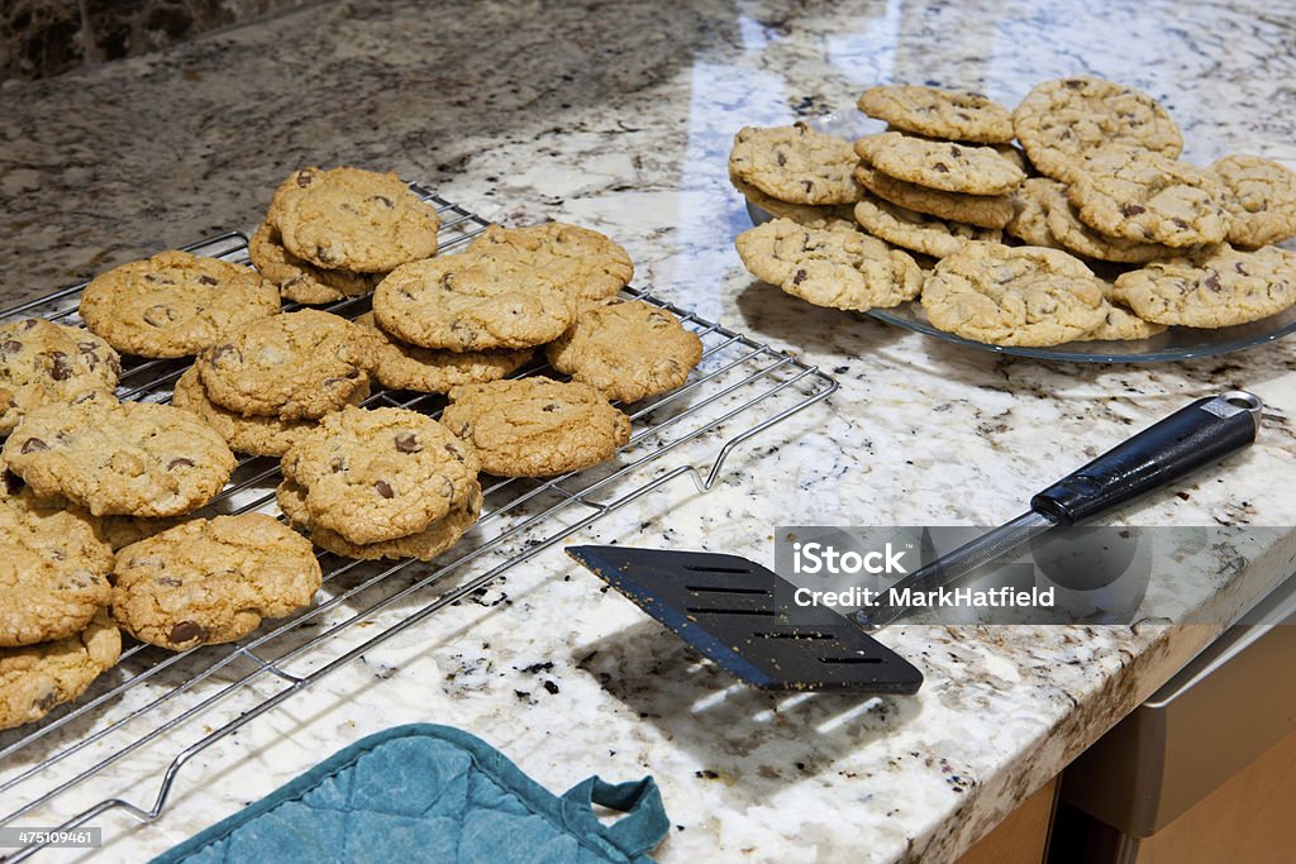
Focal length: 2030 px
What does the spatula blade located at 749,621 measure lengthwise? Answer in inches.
5.5 inches.
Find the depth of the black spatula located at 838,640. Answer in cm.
76.0 centimetres.
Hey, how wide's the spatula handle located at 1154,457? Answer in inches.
1.0 inches.
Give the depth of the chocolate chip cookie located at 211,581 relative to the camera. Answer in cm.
78.0 centimetres.
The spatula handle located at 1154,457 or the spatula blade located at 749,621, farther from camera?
The spatula handle.
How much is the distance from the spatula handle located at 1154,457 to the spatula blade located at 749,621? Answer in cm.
23.6 centimetres.
